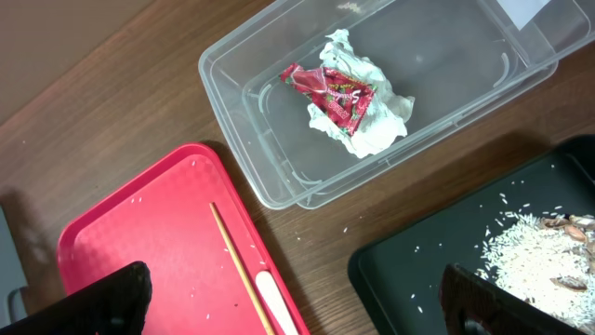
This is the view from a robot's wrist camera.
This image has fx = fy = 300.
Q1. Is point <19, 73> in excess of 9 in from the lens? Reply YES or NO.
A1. YES

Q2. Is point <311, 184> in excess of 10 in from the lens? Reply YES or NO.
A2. YES

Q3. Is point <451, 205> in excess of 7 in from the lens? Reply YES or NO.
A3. YES

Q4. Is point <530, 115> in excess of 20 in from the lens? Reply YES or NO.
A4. NO

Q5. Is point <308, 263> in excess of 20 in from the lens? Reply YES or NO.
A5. NO

